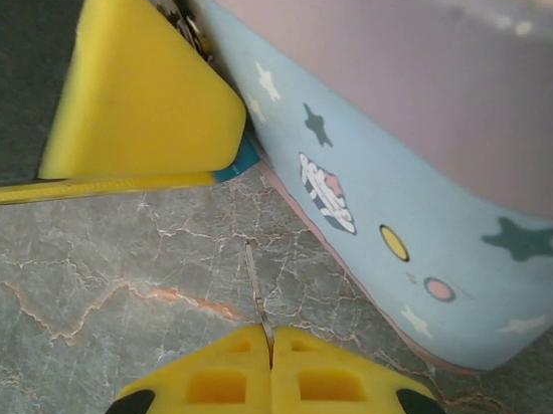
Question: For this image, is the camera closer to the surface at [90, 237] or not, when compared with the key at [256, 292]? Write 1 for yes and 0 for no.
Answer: 0

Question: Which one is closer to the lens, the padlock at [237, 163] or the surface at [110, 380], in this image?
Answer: The padlock at [237, 163], I think.

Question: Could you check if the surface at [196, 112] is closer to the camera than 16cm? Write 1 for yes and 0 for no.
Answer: 1

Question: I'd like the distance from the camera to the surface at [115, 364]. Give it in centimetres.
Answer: Looks like 18.5cm.

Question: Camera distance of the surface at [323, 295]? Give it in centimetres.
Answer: It's 14.4cm away.

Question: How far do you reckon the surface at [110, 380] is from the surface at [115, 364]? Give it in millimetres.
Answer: I'd say 7mm.

